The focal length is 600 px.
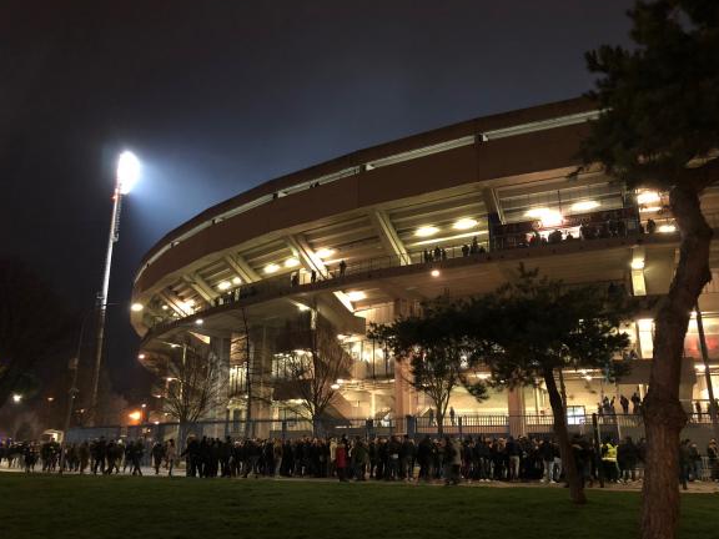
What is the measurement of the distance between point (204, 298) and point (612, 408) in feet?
109

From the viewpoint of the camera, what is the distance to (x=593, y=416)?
17475 millimetres

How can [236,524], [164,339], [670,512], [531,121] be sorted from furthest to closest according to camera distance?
[164,339], [531,121], [236,524], [670,512]

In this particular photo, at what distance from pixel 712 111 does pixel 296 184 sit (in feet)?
106

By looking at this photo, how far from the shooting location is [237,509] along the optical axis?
10753 mm

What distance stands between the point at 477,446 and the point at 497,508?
7.84 m

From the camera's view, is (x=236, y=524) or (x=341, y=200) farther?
(x=341, y=200)

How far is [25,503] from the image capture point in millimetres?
11452

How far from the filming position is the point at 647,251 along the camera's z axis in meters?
29.2

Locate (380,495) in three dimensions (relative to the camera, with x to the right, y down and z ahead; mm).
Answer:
(442, 4865, 12849)

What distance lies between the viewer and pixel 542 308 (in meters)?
11.9

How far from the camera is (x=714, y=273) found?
111 feet

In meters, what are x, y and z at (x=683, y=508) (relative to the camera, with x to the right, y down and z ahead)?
(5.86, 4.32, 10.78)

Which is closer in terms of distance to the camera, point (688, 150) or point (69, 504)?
point (688, 150)

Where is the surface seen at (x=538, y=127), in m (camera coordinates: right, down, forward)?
(9.32, -7.37, 31.05)

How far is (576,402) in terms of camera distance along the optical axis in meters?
37.3

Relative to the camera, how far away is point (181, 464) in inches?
1170

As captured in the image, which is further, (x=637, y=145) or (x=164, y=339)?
(x=164, y=339)

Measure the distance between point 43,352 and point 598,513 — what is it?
2456cm

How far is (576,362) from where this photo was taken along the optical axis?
41.7 feet

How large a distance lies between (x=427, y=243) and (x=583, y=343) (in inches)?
976

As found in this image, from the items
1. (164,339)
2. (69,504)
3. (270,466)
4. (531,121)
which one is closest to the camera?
(69,504)

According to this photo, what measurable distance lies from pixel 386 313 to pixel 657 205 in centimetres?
1715
